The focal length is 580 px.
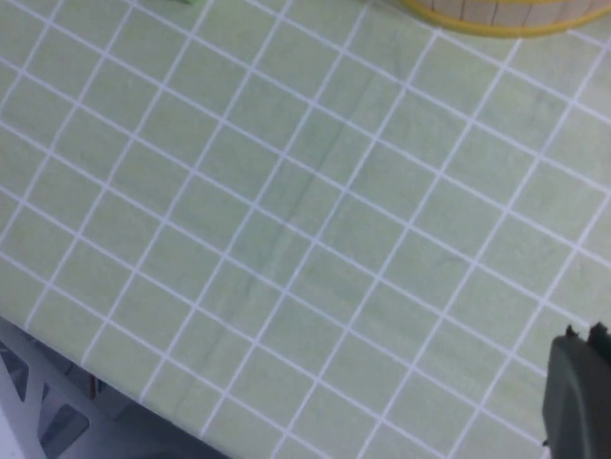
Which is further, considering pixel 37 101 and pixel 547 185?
pixel 37 101

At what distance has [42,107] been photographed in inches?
16.73

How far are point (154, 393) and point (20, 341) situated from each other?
0.153 m

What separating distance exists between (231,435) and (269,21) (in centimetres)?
27.1

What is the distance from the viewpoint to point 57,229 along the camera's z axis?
41.8cm

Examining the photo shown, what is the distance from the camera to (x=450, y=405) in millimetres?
354

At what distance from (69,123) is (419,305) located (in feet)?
0.887

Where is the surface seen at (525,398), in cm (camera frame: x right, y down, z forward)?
(13.4, 10.4, 34.3)

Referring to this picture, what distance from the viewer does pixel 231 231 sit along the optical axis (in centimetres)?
39.1

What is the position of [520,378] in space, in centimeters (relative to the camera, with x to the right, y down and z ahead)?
(13.2, 9.2, 34.4)

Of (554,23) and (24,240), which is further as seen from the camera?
(24,240)

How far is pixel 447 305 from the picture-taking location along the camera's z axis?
357 mm

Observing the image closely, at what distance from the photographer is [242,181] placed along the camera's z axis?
39.3cm

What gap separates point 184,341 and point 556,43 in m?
0.307

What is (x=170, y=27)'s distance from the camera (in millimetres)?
400

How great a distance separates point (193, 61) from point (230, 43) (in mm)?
29

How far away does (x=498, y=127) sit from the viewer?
0.357 m

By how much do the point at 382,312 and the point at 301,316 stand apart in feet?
0.174

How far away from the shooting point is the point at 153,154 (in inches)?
15.93

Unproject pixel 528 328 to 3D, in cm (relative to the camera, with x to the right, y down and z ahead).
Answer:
(13.8, 6.1, 34.6)

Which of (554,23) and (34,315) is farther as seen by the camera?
(34,315)
